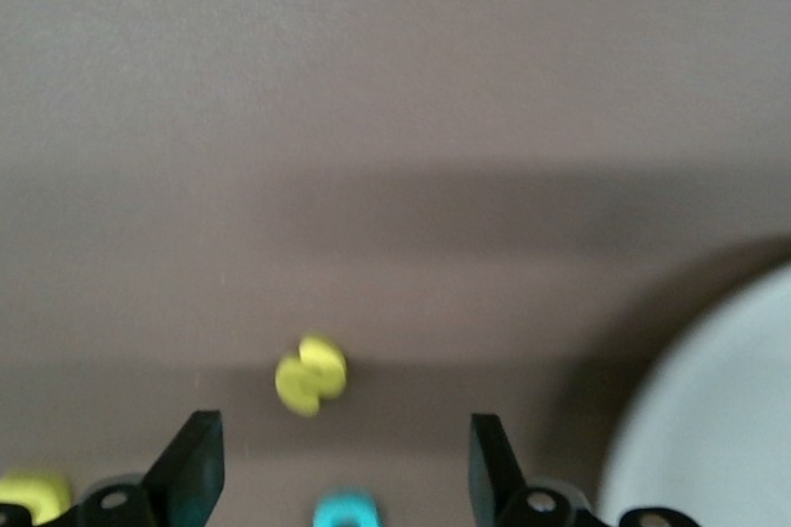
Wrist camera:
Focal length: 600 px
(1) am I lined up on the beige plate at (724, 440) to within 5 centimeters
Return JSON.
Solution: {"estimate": false}
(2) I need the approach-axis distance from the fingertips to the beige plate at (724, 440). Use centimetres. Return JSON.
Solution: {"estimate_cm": 4.2}
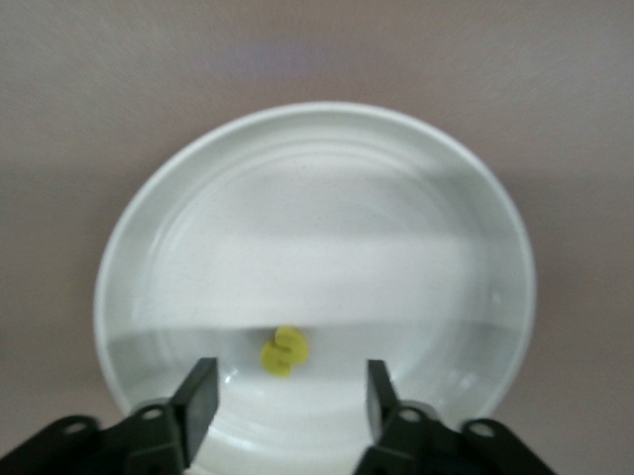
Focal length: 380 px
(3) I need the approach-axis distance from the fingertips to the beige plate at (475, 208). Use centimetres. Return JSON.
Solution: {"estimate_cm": 2.0}
